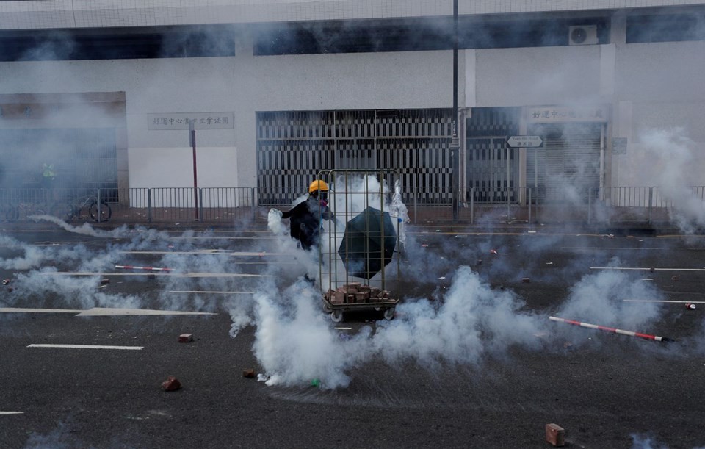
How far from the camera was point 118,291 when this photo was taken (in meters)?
7.10

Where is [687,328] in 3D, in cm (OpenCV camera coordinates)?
(279, 87, 541)

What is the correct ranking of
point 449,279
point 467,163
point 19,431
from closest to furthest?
point 19,431 < point 449,279 < point 467,163

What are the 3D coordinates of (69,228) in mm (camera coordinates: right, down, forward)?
(-5940, 92, 13633)

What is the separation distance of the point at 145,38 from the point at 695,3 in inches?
426

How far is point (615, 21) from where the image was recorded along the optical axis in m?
15.0

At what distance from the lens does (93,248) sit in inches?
416

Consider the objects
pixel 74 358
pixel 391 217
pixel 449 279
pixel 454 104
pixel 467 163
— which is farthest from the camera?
pixel 467 163

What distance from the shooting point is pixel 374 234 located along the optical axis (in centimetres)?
586

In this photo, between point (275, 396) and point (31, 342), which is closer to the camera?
point (275, 396)

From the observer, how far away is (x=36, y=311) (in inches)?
245

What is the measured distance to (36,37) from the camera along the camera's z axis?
11867 mm

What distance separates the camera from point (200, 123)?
16484 millimetres

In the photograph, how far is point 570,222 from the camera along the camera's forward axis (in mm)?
13469

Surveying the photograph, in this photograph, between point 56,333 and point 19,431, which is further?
point 56,333

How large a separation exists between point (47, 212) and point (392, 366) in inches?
483

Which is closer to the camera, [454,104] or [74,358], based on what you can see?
[74,358]

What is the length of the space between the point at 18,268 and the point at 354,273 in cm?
521

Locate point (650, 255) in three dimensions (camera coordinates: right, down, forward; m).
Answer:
(4.40, 0.46, 9.60)

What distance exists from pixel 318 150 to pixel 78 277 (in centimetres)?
1046

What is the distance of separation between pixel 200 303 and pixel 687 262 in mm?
6601

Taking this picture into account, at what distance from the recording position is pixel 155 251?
10.2 metres

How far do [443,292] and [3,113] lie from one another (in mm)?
12316
